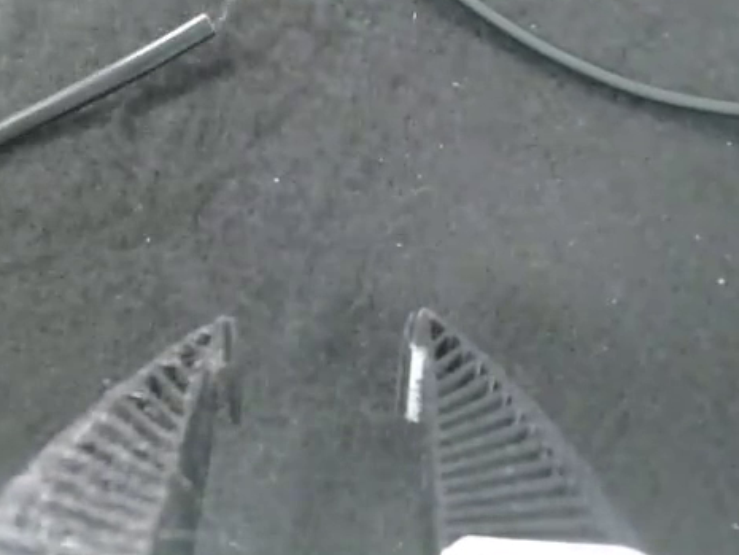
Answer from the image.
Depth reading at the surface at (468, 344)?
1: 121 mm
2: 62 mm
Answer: 1
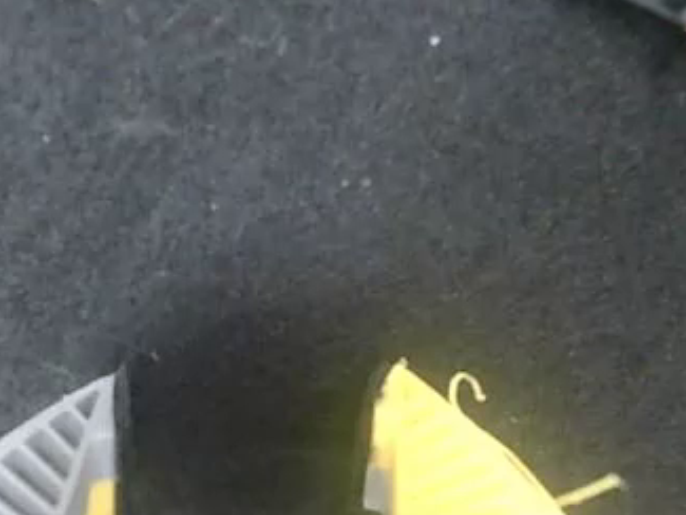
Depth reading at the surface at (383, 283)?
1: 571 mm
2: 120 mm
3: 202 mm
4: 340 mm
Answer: 2
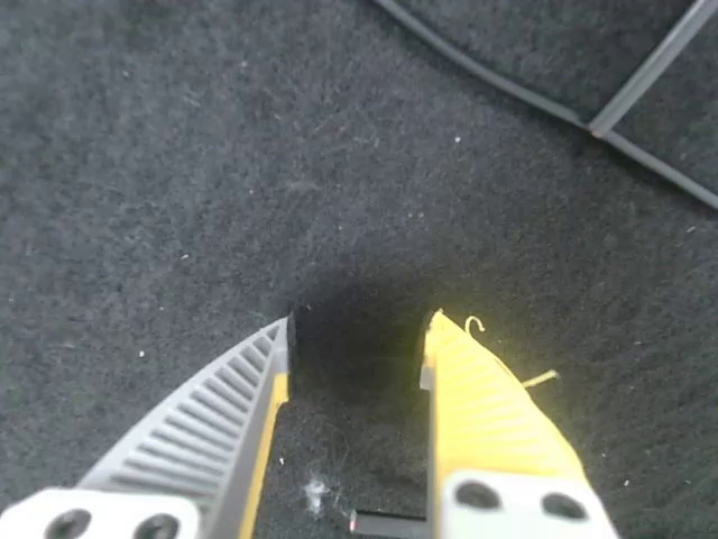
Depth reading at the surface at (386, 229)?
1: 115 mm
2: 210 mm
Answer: 1
